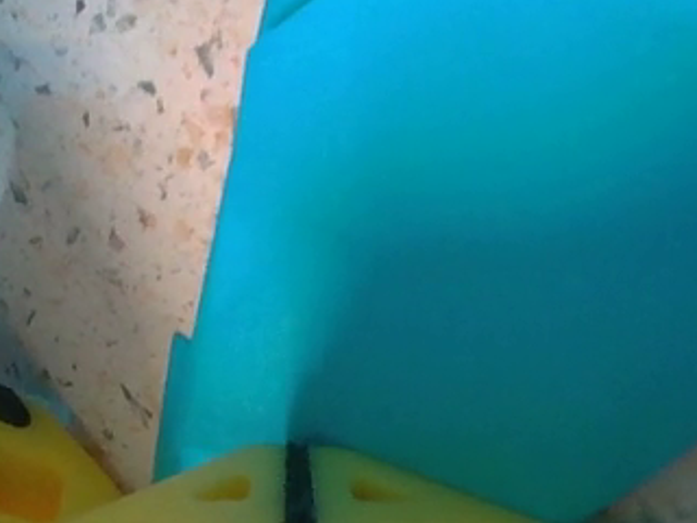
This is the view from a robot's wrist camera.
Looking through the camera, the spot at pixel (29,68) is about 11.0 centimeters away.
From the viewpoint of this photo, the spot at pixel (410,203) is 7.5 centimeters away.
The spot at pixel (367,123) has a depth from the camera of 7.5 centimeters.
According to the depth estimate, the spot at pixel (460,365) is 7.7 centimeters from the camera.
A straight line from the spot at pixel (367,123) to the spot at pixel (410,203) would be 0.8 centimeters long.
